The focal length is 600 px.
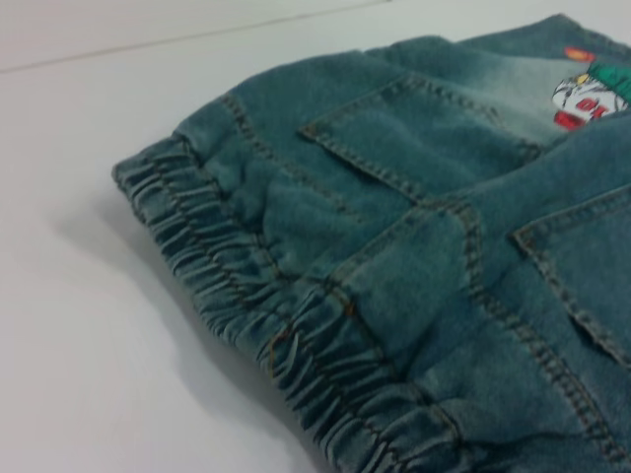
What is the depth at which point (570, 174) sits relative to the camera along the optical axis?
1.116 feet

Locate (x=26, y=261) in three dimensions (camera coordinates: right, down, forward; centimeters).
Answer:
(-12.4, 1.0, 26.6)

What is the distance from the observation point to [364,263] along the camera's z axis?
0.27 m

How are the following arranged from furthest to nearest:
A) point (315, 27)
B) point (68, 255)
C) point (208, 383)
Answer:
1. point (315, 27)
2. point (68, 255)
3. point (208, 383)

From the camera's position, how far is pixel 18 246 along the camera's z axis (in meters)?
0.27

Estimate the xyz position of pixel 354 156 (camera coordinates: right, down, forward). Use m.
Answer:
(0.026, -0.048, 0.345)

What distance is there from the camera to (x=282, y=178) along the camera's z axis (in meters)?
0.31

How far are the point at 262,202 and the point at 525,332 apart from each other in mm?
134

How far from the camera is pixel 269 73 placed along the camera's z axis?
0.37 meters

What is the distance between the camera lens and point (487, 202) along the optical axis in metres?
0.30

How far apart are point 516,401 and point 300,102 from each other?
0.710ft

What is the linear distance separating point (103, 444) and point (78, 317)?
0.06 metres

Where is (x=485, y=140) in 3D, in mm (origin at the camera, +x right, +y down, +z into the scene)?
(113, -63, 385)

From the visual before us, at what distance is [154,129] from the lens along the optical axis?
1.171 ft

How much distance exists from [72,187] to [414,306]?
0.594 feet

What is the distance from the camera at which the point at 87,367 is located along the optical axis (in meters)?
0.23

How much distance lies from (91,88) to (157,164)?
0.14 meters

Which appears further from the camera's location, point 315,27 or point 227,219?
point 315,27

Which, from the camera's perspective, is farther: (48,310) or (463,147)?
(463,147)

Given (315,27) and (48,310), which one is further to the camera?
(315,27)

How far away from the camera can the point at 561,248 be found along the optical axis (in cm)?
30.1

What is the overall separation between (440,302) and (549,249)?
0.249 feet

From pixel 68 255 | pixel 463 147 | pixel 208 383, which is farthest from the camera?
pixel 463 147
